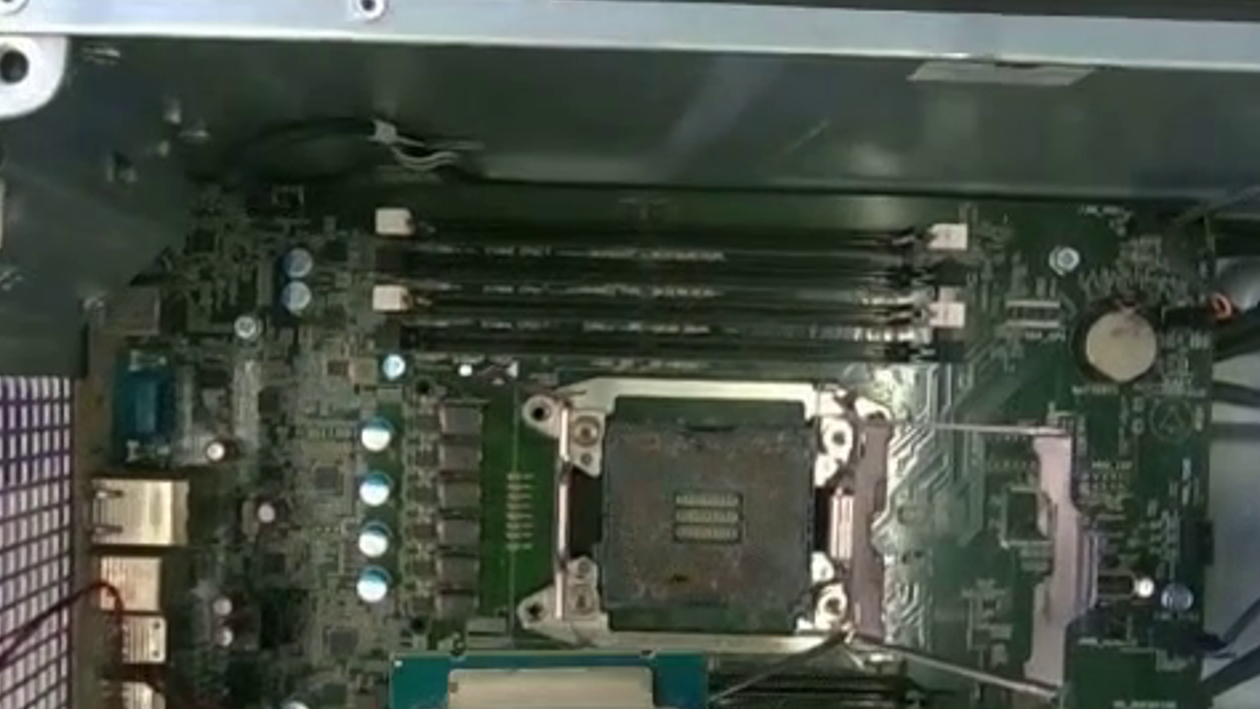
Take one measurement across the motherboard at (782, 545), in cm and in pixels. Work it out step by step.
True span ~ 28.2 cm
Endpoints: (169, 519), (1204, 563)
Span in the image = sqrt((1204 - 169)**2 + (563 - 519)**2) = 1036 px
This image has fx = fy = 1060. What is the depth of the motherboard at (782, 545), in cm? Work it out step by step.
Distance from the camera = focal length * true span / span in the image = 1060 * 28.2 / 1036 = 28.9 cm
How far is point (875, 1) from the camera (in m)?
0.15
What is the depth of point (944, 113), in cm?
20.4
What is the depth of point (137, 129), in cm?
20.8
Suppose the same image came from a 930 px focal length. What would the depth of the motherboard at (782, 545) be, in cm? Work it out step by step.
Distance from the camera = focal length * true span / span in the image = 930 * 28.2 / 1036 = 25.3 cm
